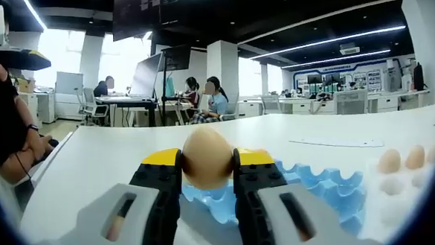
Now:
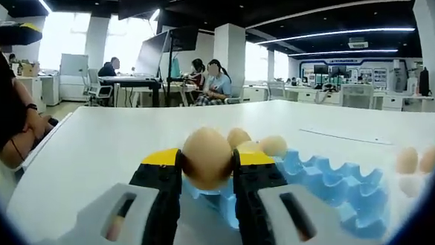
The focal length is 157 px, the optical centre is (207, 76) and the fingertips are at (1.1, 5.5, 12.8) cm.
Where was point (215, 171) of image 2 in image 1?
[214, 172]
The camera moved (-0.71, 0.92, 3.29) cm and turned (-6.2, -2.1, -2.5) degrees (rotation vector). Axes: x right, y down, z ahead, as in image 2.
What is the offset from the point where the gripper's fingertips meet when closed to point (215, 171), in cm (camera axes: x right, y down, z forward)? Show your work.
Same point in image 1: (214, 172)
Lens distortion: too large to triangulate
Depth by eye ~ 9.2 cm
Right of the camera ~ 0.5 cm
Down from the camera ~ 6.4 cm
From the fingertips = (right, down, depth) - fingertips = (0.5, 6.4, 9.2) - (1.1, 5.5, 12.8) = (-0.6, 0.9, -3.6) cm
Would the fingertips close on that exact spot? maybe
